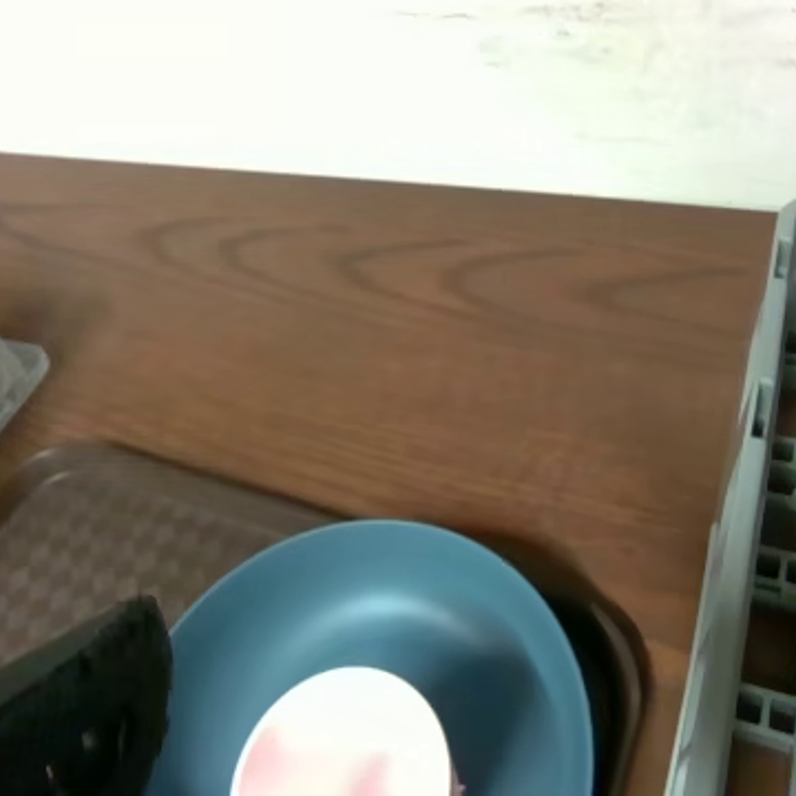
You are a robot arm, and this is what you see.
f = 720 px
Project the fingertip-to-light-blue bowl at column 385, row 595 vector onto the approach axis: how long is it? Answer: 208 millimetres
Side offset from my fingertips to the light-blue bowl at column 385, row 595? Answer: left by 55 millimetres
